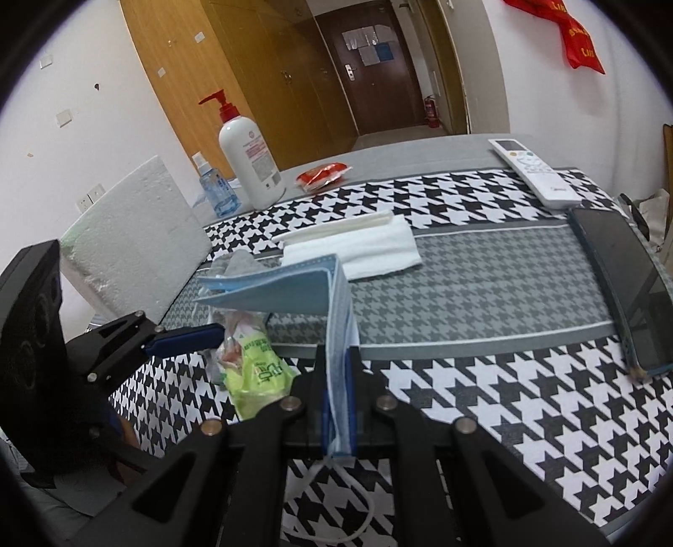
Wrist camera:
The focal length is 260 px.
Question: Given the point at [332, 202] and the point at [273, 256], return the one closer to the camera.
Options: the point at [332, 202] | the point at [273, 256]
Answer: the point at [273, 256]

Question: How much farther from the viewer is the point at [337, 168] than the point at [474, 256]?
Options: 7.1 centimeters | 15.3 centimeters | 10.5 centimeters
Answer: 15.3 centimeters

Question: Does the point at [462, 162] appear deeper in the image than the point at [377, 220]?
Options: No | Yes
Answer: Yes

Question: Depth to the point at [499, 135], please.
Options: 52.2 centimeters | 32.8 centimeters
Answer: 32.8 centimeters

